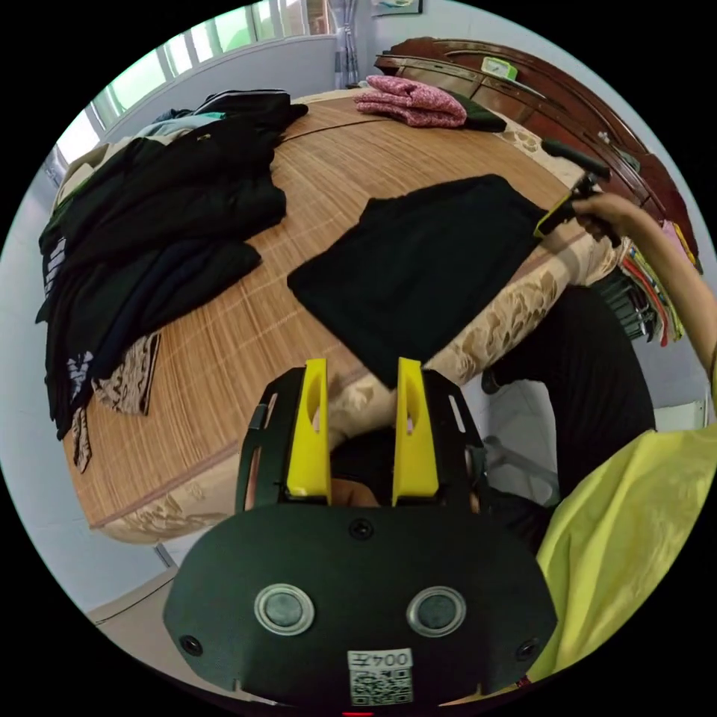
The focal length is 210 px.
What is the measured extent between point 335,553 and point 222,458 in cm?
28.0

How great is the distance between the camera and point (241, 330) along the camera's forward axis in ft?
0.903

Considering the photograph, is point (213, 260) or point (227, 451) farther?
point (213, 260)

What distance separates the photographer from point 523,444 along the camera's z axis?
78.6 centimetres

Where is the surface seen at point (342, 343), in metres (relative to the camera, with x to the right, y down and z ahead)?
(-0.023, -0.027, 0.268)

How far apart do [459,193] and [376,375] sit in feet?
1.372

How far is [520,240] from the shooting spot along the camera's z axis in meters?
0.295

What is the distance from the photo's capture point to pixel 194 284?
0.272 metres

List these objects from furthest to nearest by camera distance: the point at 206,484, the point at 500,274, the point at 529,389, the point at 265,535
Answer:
1. the point at 529,389
2. the point at 500,274
3. the point at 206,484
4. the point at 265,535

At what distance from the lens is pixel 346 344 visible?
0.868ft

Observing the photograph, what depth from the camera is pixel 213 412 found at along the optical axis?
9.78 inches

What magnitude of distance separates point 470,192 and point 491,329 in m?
0.320

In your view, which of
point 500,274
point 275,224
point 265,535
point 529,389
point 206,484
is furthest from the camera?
point 529,389

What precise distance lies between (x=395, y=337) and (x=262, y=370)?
17.7cm

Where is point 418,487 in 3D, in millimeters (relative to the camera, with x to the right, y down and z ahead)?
(20, 41, 62)

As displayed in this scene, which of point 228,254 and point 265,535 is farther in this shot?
point 228,254

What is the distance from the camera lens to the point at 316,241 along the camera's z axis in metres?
0.313

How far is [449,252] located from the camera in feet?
0.927

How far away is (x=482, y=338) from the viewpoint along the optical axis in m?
0.277

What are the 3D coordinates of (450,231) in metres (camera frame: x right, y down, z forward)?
(0.151, -0.222, 0.292)

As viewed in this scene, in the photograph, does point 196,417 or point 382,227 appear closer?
point 196,417

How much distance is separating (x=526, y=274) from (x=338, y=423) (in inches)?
15.98

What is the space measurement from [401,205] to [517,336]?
0.312 meters
